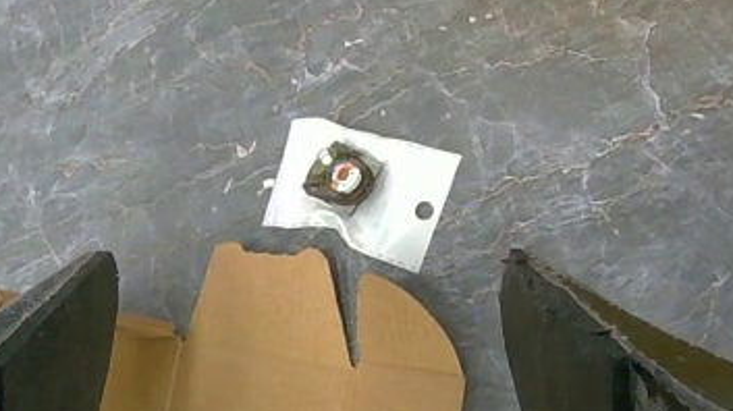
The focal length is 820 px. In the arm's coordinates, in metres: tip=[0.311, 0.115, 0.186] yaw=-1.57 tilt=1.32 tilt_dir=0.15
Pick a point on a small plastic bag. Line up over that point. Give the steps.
Small plastic bag: pixel (360, 179)
Going straight down, the gripper lands at: (555, 387)
Offset right in the picture ≈ -0.068 m
Offset up in the picture ≈ 0.090 m
Picture right, in the arm's axes = (cos(yaw), sin(yaw)) = (cos(-1.57), sin(-1.57)) = (0.001, -1.000)
Picture up, in the arm's axes = (-sin(yaw), cos(yaw)) = (1.000, 0.001)
Move = offset right × picture right + offset up × picture up = -0.068 × (0.001, -1.000) + 0.090 × (1.000, 0.001) = (0.090, 0.068) m
Target = tip + move = (0.311, 0.115) + (0.090, 0.068) = (0.401, 0.183) m
Distance to move = √(0.090² + 0.068²) = 0.113 m
Lined up to begin with (within 0.02 m)? 0.113 ≥ 0.02, so no
